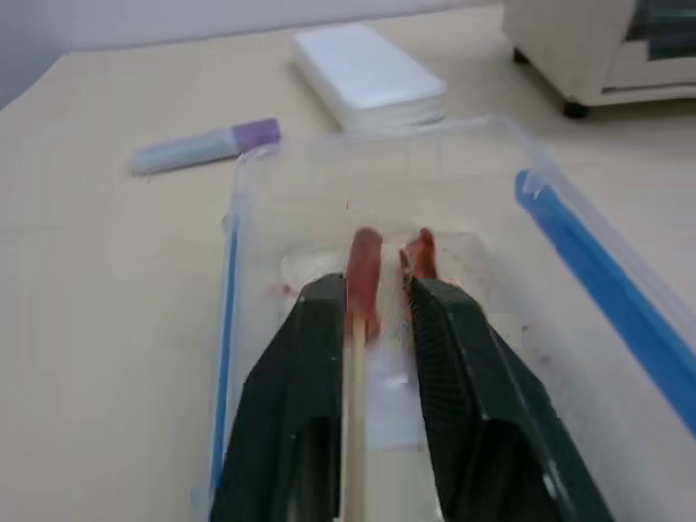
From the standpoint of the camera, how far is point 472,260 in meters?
0.221

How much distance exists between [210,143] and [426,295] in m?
0.277

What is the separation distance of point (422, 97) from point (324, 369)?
289mm

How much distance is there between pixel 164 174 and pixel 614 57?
0.319 metres

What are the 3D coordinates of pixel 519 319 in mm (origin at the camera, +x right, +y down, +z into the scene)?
(79, 25, 194)

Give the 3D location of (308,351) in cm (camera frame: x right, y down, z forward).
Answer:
(-0.6, 1.4, 6.6)

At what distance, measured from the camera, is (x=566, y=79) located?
0.306 m

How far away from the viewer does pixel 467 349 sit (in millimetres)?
66

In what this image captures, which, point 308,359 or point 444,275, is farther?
point 444,275

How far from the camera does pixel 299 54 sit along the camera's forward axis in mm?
403

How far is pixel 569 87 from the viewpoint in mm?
302

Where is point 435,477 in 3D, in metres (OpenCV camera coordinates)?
(0.015, 0.037, 0.073)

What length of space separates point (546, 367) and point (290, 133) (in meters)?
0.260

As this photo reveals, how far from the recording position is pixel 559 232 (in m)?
0.187

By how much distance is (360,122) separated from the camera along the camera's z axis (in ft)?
0.998

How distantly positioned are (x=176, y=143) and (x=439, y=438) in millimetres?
308

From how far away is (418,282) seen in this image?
9.0cm

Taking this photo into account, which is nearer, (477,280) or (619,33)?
(477,280)

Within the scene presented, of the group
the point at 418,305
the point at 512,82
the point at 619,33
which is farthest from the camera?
the point at 512,82

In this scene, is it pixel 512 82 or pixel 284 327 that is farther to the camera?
pixel 512 82

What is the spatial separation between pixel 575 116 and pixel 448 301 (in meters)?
0.314

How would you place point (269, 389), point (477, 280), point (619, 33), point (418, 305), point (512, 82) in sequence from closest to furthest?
point (269, 389)
point (418, 305)
point (477, 280)
point (619, 33)
point (512, 82)

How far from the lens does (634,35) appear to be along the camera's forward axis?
0.258 meters
